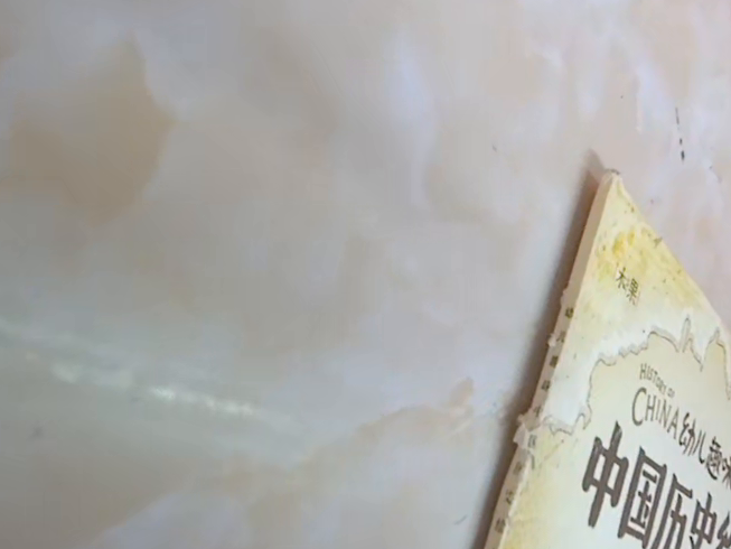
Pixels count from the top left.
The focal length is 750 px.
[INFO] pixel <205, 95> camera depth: 11 centimetres
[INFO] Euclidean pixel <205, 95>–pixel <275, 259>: 2 centimetres
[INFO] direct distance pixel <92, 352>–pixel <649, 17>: 15 centimetres
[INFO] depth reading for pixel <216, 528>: 11 centimetres
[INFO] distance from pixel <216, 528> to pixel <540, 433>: 8 centimetres
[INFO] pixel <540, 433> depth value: 16 centimetres
